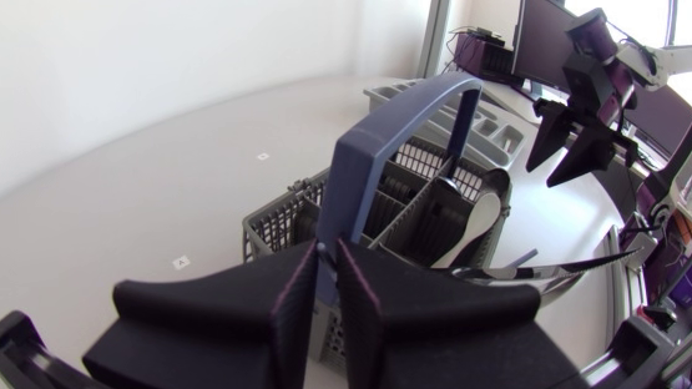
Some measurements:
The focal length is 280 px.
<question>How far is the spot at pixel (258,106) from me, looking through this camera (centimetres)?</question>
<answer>Looks like 69.5 centimetres.</answer>
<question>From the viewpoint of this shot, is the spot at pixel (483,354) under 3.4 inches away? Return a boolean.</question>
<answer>True</answer>
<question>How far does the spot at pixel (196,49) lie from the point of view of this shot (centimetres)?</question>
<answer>About 57.5 centimetres.</answer>
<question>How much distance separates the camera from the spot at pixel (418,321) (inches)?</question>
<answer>Maybe 1.6 inches.</answer>
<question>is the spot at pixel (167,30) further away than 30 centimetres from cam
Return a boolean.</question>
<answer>True</answer>
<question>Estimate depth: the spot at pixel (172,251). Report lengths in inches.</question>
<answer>The spot at pixel (172,251) sits about 14.4 inches away.</answer>
